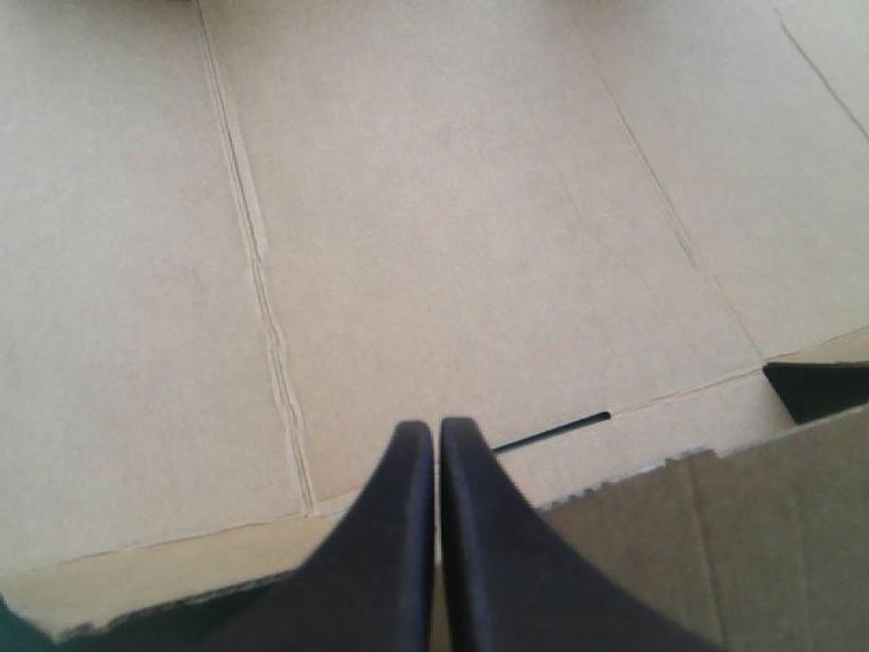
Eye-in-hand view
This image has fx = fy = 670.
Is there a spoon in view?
No, there isn't.
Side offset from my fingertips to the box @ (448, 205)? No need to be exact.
1 centimetre to the right
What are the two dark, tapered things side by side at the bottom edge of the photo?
Gripper fingers
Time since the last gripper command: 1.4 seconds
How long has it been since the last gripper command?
It has been 1.4 seconds since the last gripper command.
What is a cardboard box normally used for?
It is normally used for packing, storing or shipping things.
